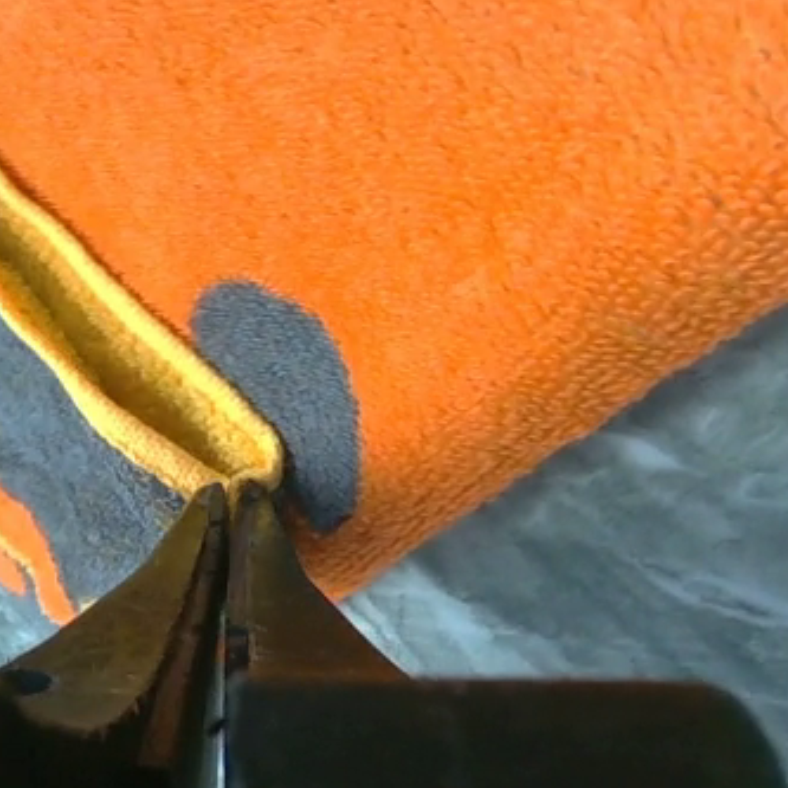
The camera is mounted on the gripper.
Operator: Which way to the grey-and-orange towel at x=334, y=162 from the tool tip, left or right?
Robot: Right.
